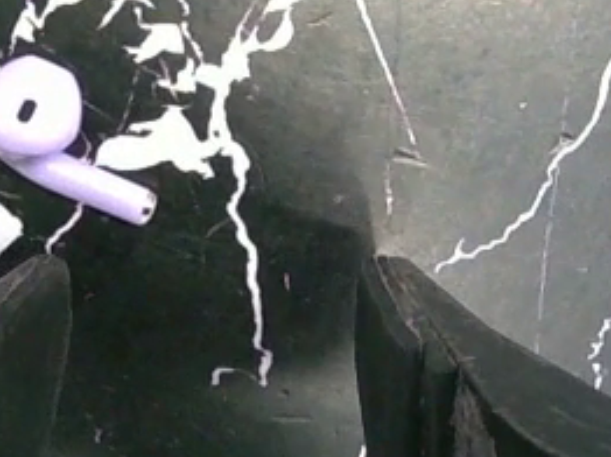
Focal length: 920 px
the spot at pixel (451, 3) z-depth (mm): 150
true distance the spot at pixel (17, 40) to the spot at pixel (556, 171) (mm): 94
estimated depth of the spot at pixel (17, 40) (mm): 141
